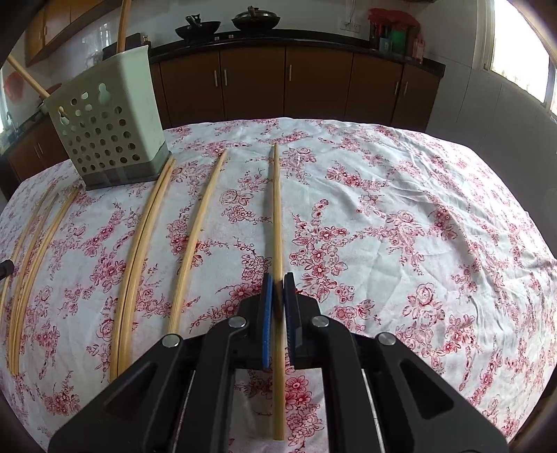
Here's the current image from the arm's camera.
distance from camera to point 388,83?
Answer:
Around 106.4 cm.
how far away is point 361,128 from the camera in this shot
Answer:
Around 30.2 cm.
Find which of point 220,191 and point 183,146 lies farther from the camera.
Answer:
Point 183,146.
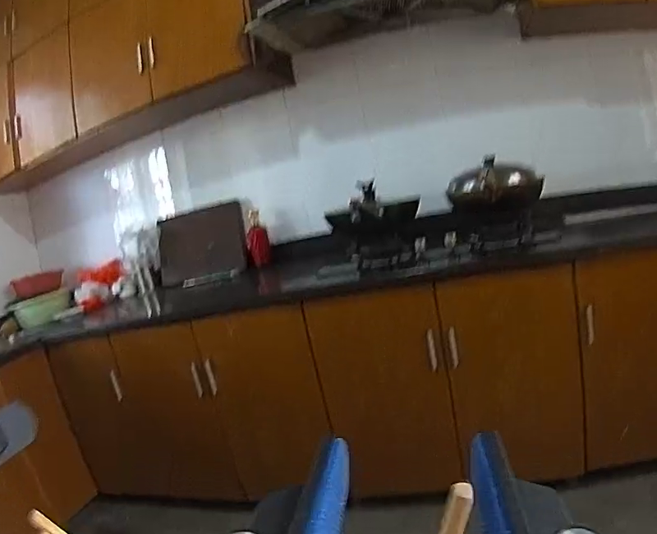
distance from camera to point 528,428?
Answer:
Around 133.0 cm.
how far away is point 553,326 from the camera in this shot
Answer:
Around 126.1 cm.
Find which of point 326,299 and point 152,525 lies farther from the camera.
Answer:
Point 152,525.
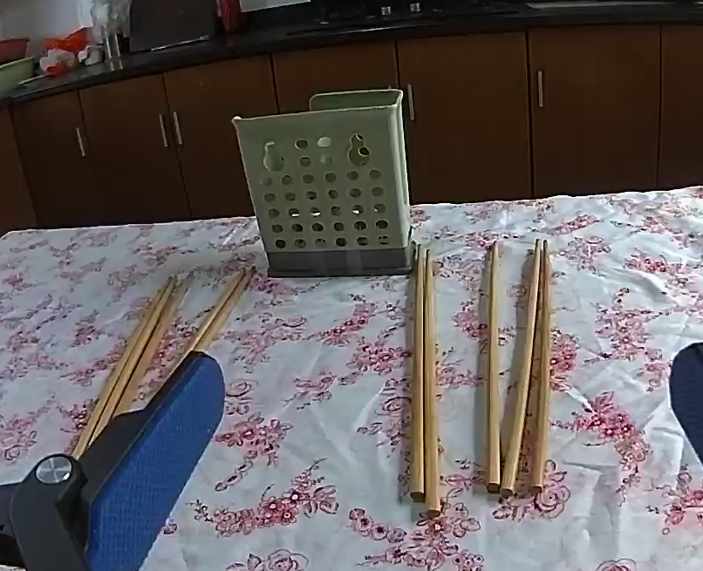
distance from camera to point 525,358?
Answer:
Around 32.0 cm.
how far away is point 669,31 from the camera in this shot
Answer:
Around 124.5 cm.
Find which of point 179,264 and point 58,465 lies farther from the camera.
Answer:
Point 179,264.
